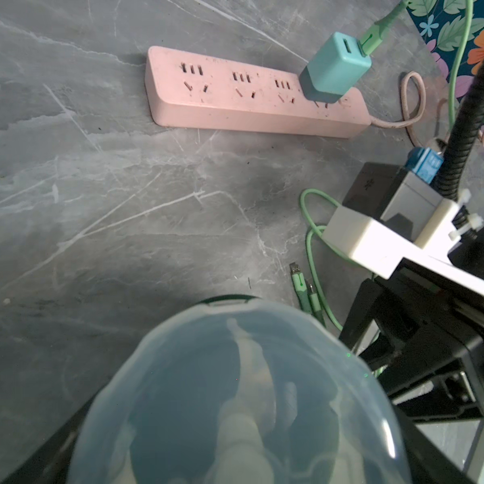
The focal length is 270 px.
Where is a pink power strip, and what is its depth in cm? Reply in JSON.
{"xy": [247, 104], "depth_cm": 21.6}
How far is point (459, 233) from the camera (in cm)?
15.0
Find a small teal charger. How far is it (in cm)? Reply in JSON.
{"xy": [335, 69], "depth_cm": 22.4}
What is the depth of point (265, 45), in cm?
29.3
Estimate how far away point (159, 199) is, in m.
0.191
